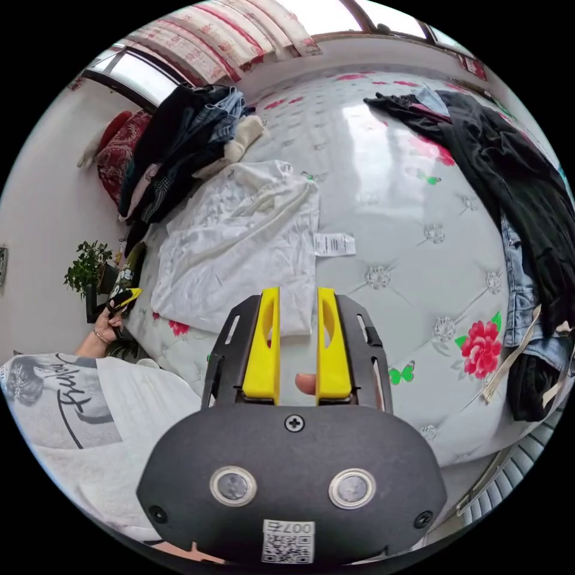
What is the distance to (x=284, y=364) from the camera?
26.1 cm

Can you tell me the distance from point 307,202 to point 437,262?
26.9 centimetres

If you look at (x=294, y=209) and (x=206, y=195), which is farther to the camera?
(x=206, y=195)

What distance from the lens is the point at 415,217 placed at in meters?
0.222

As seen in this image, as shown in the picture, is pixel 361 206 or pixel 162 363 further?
pixel 162 363

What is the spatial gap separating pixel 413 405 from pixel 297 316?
8.92 inches

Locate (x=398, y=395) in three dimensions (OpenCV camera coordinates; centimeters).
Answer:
(15.4, 13.9, 18.1)

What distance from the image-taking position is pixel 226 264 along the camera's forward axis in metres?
0.371

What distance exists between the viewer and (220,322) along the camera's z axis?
0.341 meters

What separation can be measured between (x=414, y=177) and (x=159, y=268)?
850mm

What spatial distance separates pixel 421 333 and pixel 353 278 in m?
0.131

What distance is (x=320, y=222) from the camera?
29.8 cm

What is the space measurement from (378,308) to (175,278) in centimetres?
55.1

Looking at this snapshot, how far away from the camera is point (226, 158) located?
0.490 m

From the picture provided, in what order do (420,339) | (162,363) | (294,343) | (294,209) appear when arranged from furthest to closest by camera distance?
(162,363), (294,209), (294,343), (420,339)

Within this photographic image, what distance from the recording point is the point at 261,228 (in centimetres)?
35.6

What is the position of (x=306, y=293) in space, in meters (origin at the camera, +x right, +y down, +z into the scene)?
(0.031, -0.003, 0.275)

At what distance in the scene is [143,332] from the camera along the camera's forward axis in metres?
0.528

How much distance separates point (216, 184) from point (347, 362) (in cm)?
71.0

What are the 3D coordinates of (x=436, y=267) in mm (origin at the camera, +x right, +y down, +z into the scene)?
(225, -43, 196)

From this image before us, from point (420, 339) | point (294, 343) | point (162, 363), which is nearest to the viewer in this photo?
point (420, 339)

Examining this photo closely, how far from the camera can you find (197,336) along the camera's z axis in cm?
36.3

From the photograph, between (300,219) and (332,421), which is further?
(300,219)
